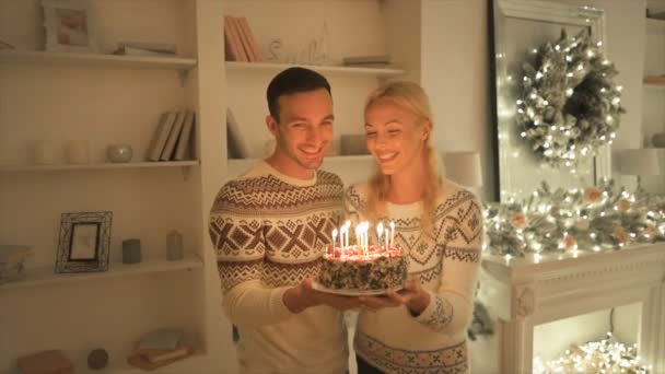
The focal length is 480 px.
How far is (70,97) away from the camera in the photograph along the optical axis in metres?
2.33

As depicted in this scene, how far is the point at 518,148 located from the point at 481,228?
6.41 feet

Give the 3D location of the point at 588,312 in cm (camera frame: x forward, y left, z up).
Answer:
(293, -157, -77)

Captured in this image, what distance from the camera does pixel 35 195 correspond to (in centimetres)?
229

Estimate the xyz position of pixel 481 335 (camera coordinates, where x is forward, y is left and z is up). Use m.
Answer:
(2.80, -0.87, -0.87)

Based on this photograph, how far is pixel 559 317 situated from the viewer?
9.17 ft

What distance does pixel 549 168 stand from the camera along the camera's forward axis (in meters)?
3.28

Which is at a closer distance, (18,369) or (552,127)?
(18,369)

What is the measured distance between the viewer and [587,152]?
10.8 feet

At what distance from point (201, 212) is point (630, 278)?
2.69 metres

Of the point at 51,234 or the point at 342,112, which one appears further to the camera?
the point at 342,112

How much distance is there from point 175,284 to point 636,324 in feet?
10.2

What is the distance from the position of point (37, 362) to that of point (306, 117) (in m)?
1.85

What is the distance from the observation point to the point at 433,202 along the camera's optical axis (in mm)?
1417

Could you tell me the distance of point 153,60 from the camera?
7.30 ft

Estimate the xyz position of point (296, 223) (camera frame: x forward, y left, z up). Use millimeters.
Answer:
(1321, 98, -101)

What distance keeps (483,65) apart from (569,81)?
22.0 inches

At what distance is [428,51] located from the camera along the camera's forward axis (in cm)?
289

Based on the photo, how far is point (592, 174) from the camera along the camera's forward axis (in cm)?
348

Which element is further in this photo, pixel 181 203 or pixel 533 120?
pixel 533 120

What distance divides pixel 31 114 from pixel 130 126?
436 millimetres
